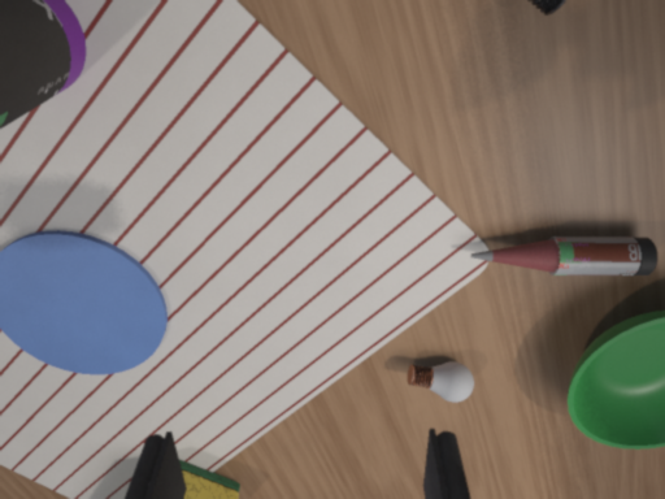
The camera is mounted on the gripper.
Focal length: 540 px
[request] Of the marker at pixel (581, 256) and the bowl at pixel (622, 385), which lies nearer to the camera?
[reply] The marker
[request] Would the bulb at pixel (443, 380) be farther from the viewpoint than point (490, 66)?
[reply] Yes
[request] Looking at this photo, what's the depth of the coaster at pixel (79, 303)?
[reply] 284 millimeters
